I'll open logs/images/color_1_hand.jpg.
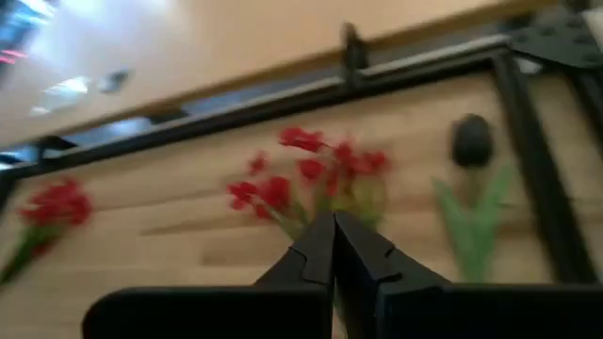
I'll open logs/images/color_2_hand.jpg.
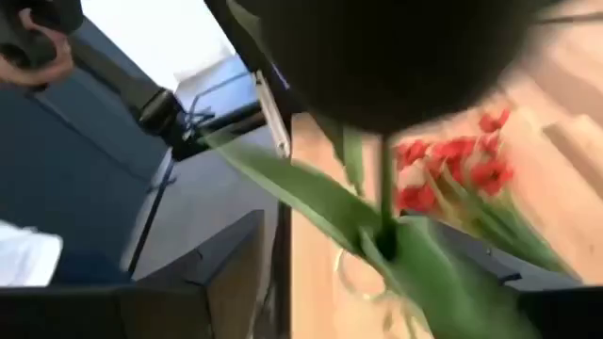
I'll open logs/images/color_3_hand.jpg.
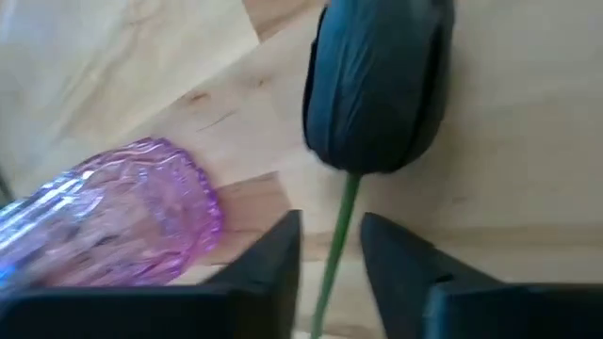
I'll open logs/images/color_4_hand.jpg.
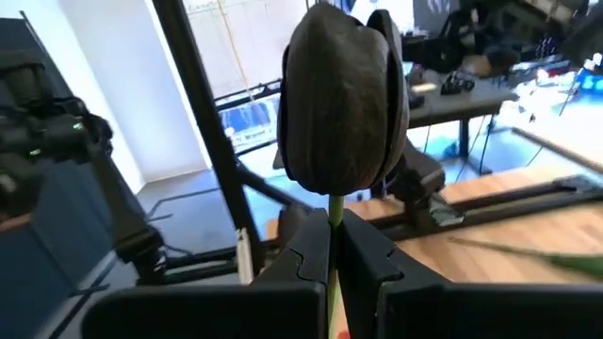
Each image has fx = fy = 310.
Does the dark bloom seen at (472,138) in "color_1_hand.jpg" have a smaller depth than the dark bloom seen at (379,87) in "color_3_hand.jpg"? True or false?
false
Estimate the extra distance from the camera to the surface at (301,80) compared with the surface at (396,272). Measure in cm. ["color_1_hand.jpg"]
39.3
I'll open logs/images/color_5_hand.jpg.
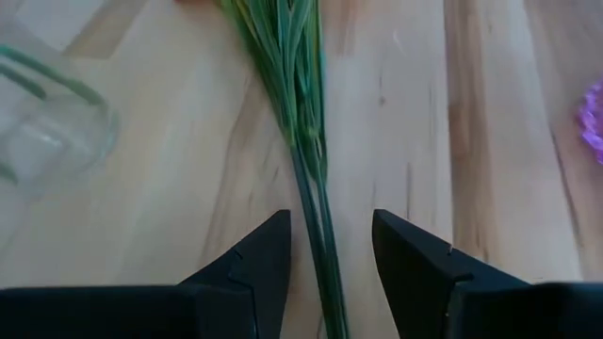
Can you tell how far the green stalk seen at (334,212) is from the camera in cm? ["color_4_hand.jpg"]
9.4
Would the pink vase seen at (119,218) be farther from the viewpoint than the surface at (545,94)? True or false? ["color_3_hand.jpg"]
true
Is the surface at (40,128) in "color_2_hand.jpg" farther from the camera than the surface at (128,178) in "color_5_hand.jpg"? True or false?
true
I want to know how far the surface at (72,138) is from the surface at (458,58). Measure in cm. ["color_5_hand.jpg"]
19.8
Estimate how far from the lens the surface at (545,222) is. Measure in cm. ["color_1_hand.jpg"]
22.9
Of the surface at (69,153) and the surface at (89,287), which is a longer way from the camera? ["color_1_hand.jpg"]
surface at (69,153)
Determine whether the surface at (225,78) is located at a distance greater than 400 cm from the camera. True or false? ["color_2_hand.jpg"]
false
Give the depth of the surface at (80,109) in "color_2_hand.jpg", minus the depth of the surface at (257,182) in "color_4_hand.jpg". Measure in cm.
129.7
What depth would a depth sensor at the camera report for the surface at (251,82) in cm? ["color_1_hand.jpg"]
48.3
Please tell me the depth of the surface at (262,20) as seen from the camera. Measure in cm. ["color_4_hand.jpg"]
264.0
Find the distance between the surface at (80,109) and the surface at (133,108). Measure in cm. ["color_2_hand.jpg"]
171.9
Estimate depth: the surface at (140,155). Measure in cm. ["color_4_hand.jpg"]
316.7
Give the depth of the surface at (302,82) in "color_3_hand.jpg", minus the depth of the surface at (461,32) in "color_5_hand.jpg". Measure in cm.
-6.4
